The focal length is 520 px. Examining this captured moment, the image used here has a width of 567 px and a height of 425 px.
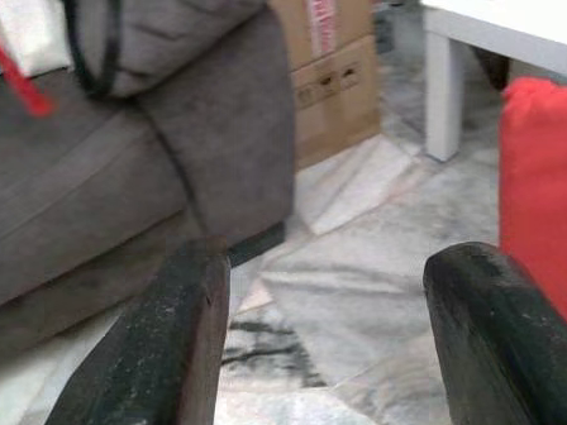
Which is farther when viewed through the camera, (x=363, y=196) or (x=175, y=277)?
(x=363, y=196)

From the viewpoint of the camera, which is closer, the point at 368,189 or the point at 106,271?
the point at 106,271

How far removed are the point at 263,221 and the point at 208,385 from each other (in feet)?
2.72

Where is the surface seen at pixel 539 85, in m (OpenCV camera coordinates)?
(0.201, -0.100, 0.399)

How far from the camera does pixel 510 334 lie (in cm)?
6.6

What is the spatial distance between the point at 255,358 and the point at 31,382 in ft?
1.35

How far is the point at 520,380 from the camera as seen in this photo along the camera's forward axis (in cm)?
6.1

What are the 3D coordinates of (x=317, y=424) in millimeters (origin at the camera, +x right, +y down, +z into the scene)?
(50, 320, 752)

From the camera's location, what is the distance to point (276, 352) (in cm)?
84.4

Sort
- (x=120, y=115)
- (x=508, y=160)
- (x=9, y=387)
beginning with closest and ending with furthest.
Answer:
1. (x=508, y=160)
2. (x=120, y=115)
3. (x=9, y=387)

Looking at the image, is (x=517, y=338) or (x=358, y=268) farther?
(x=358, y=268)

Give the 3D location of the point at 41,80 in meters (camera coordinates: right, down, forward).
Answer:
(-0.346, -0.188, 0.733)

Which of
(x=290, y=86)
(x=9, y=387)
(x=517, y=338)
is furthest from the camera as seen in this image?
(x=9, y=387)

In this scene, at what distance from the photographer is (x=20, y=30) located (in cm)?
70.4

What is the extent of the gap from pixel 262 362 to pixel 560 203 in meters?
0.59

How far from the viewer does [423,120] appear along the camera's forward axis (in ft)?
3.77

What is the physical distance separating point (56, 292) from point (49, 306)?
31 mm

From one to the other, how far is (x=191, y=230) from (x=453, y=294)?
2.571 ft

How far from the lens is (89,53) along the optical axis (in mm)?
650

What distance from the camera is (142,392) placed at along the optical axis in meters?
0.06

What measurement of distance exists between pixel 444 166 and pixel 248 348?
0.54 meters

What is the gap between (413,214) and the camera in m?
0.98

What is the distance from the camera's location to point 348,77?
102.7 cm
